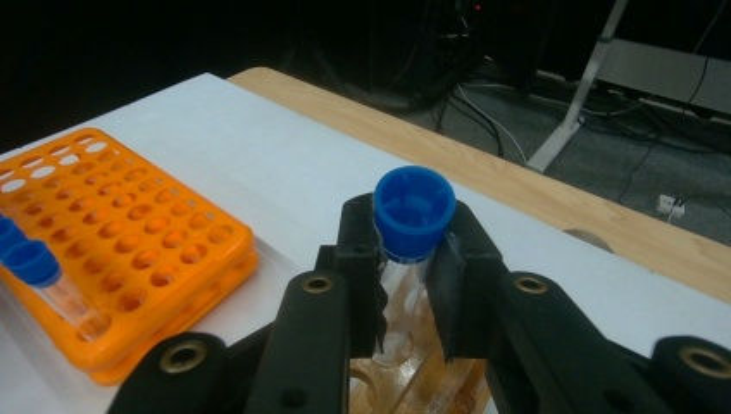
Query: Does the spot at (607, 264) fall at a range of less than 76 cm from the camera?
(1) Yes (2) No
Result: (1) Yes
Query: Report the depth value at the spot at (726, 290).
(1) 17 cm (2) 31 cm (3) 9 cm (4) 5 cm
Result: (2) 31 cm
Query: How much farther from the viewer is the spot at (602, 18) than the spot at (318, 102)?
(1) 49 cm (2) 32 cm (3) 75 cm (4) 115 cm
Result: (4) 115 cm
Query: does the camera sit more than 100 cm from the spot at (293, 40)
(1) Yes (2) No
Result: (1) Yes
